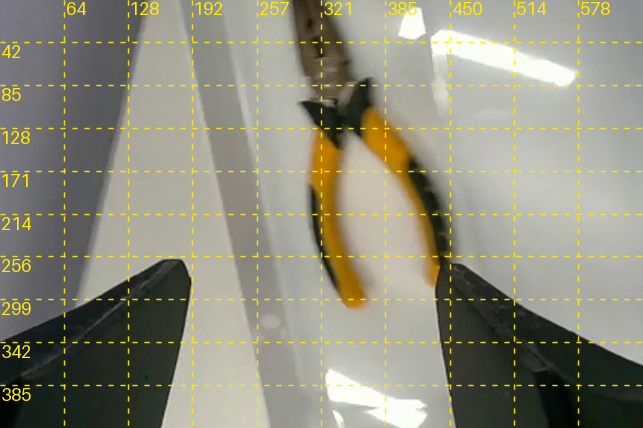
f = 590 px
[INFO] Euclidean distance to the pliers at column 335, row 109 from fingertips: 13.1 cm.
